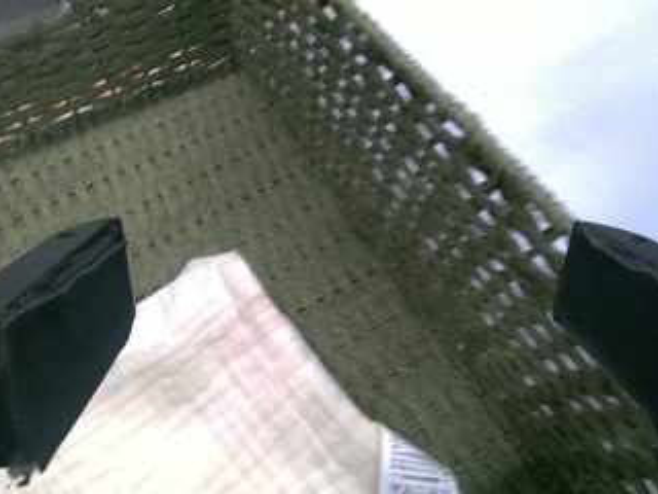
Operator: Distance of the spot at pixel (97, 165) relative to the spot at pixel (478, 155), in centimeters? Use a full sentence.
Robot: The segment joining the spot at pixel (478, 155) and the spot at pixel (97, 165) has a length of 22.8 cm.
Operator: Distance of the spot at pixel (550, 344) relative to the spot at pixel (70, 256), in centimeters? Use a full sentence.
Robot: The segment joining the spot at pixel (70, 256) and the spot at pixel (550, 344) has a length of 14.4 cm.
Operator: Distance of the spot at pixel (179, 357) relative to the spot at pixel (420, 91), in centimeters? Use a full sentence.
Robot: The segment joining the spot at pixel (420, 91) and the spot at pixel (179, 357) has a length of 13.9 cm.
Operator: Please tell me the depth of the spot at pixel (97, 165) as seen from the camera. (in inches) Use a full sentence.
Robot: Measured from the camera, the spot at pixel (97, 165) is 10.5 in away.
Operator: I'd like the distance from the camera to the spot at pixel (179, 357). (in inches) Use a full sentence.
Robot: The spot at pixel (179, 357) lies at roughly 7.2 in from the camera.
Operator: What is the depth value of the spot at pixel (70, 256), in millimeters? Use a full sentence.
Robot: The range from the camera to the spot at pixel (70, 256) is 75 mm.
